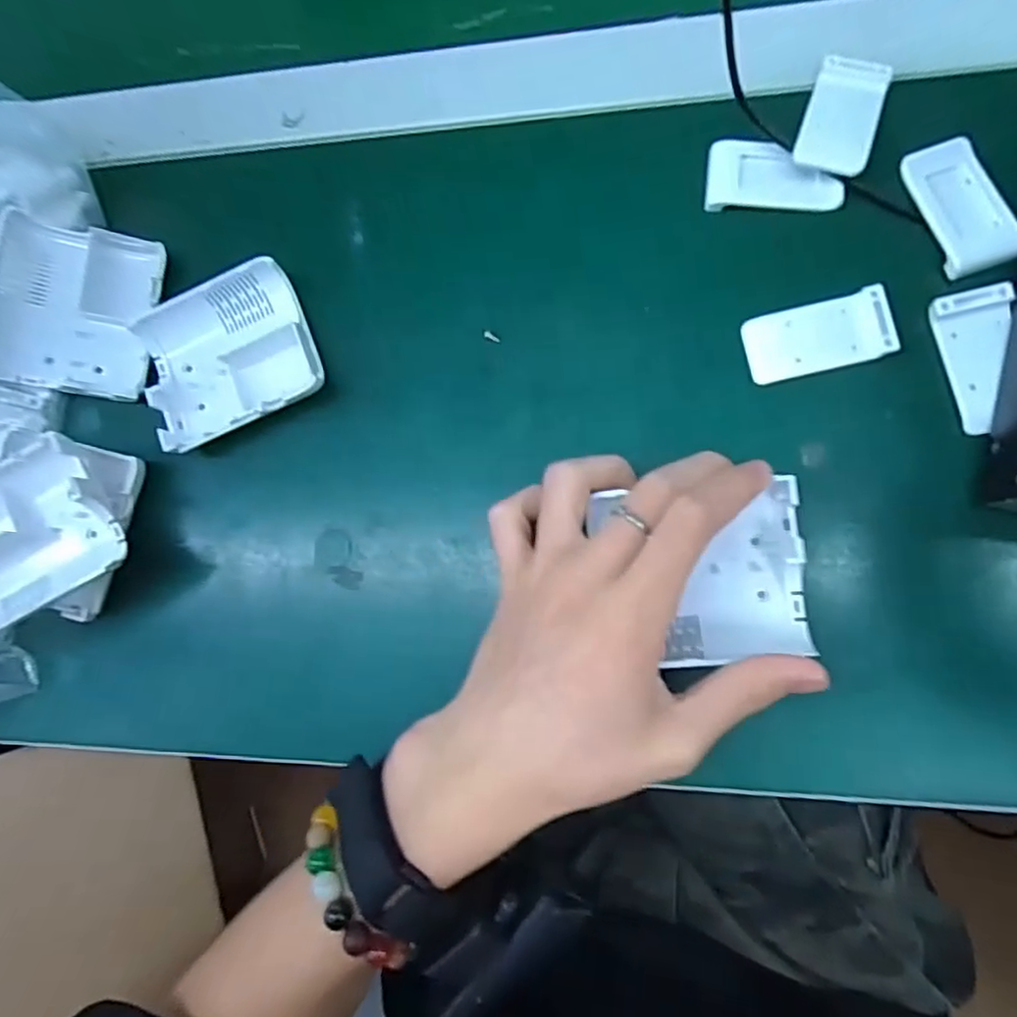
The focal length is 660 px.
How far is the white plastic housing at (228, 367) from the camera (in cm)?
31.3
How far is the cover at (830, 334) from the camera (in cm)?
27.1
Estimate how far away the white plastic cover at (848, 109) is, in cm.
27.6
